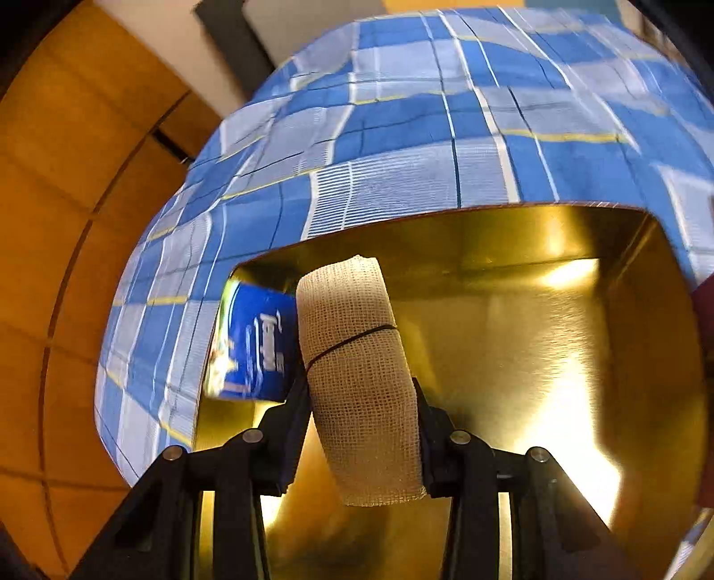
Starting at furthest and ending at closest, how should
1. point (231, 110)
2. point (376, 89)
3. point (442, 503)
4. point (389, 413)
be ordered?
point (231, 110)
point (376, 89)
point (442, 503)
point (389, 413)

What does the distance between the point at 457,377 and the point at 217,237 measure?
0.30m

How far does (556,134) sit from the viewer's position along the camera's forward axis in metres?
0.16

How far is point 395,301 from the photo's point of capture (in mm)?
172

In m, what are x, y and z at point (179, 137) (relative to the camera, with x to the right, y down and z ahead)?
(-0.675, -0.673, 0.732)

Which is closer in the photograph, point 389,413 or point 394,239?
point 389,413

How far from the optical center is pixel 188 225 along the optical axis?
35.5cm

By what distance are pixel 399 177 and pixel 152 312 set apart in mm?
398

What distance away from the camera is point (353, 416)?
92mm

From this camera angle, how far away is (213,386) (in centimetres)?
14.5

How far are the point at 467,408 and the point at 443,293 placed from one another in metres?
0.07

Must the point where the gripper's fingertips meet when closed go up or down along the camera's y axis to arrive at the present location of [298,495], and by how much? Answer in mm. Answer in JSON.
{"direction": "down", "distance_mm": 88}

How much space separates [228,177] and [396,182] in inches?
12.51

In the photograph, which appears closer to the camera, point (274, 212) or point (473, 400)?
point (473, 400)

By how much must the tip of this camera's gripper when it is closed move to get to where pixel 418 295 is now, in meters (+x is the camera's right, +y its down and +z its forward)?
(0.038, -0.047, 0.038)

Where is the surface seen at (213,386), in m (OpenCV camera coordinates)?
(-0.084, 0.044, 0.144)

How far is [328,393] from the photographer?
0.326 feet

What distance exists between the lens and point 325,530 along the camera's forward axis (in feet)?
0.45

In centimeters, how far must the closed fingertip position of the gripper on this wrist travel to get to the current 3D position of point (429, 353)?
5.0

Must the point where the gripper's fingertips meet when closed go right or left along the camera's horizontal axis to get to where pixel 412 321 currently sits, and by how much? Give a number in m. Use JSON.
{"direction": "right", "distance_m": 0.033}

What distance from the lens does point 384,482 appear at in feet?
0.27

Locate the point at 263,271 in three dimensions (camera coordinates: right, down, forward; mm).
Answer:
(-64, -29, 185)

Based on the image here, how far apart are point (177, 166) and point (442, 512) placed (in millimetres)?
1180

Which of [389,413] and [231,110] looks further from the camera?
[231,110]

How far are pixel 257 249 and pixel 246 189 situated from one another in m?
0.12

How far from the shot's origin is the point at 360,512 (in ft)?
0.44

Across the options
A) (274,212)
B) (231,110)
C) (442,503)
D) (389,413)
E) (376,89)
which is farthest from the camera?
(231,110)
